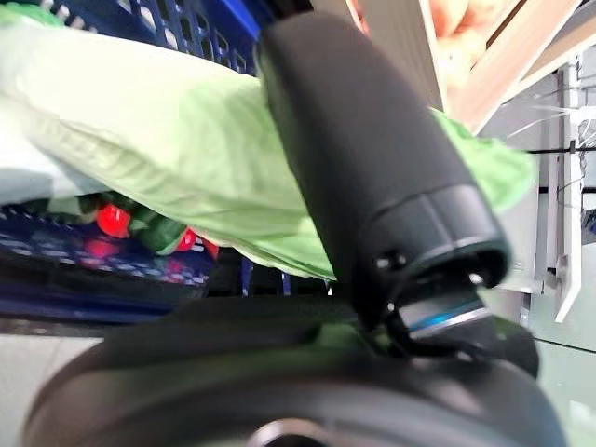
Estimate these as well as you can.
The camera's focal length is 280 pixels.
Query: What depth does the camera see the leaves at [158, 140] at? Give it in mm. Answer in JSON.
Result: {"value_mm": 118}
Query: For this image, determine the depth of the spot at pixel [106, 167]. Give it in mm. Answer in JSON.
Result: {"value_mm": 136}
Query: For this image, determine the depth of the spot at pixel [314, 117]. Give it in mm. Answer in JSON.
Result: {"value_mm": 67}
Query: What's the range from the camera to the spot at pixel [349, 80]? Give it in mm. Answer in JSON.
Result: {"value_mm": 69}
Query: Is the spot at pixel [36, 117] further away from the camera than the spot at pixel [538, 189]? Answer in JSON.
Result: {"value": false}
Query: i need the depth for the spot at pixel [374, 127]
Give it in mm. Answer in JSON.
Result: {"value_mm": 62}
